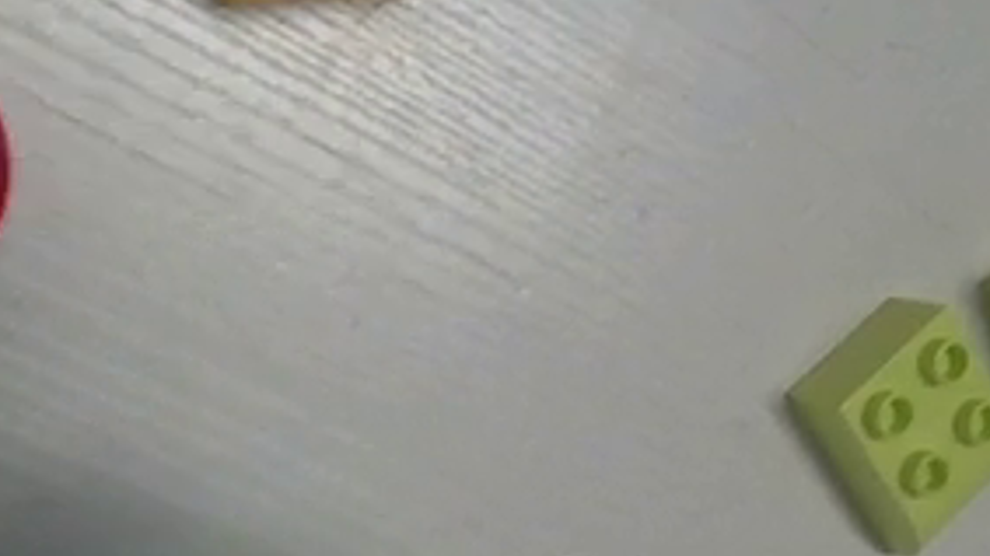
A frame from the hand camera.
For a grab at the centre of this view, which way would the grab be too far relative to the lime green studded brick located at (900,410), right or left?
left
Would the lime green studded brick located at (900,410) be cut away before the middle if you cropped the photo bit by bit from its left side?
no
